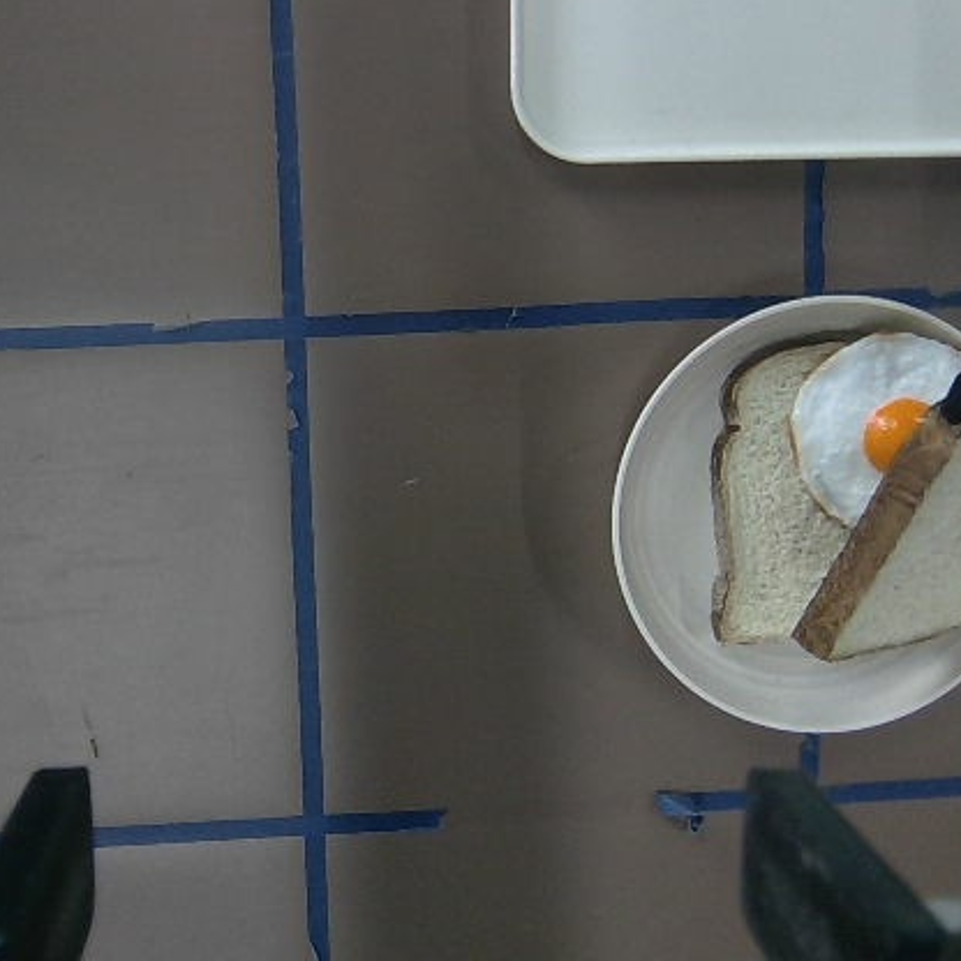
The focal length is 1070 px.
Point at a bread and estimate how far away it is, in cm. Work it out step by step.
Location: (779, 544)
Opposite edges: (779, 349), (779, 638)
Size in the image = 638 - 349 = 289 px
Physical size ≈ 13.2 cm
Depth = focal length × physical size / size in the image = 1070 × 13.2 / 289 = 48.9 cm
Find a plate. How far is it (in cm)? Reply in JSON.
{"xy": [775, 684], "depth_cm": 50.1}
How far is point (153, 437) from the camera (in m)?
0.494
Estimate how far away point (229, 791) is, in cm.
51.2
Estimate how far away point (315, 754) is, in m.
0.512
